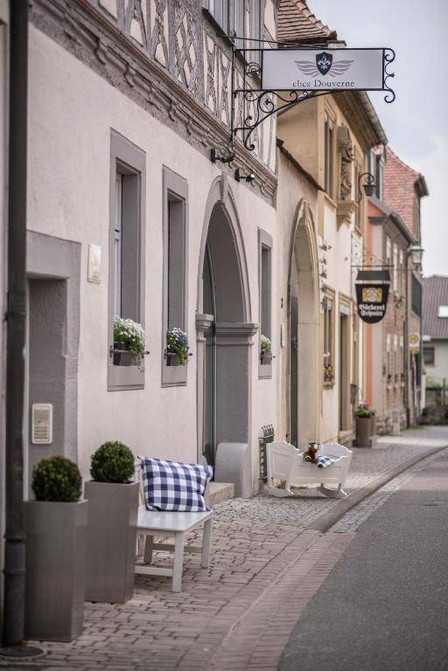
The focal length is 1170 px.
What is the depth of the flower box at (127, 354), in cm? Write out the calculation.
Edge pixels: (112, 354), (141, 355)
True size ≈ 24.2 cm
Apparent size = √((141 − 112)² + (355 − 354)²) = 29 px
Depth = focal length × true size ÷ apparent size = 1170 × 24.2 ÷ 29 = 976.3 cm
